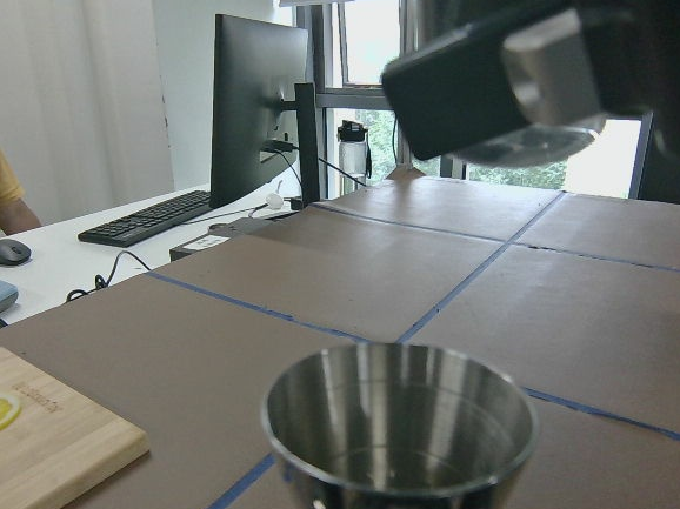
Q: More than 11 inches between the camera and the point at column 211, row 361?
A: Yes.
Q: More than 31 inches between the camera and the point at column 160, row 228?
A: Yes.
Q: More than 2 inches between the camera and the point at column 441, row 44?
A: Yes.
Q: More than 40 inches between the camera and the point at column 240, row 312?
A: No.
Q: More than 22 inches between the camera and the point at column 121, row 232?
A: Yes.
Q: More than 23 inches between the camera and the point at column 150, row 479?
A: No.
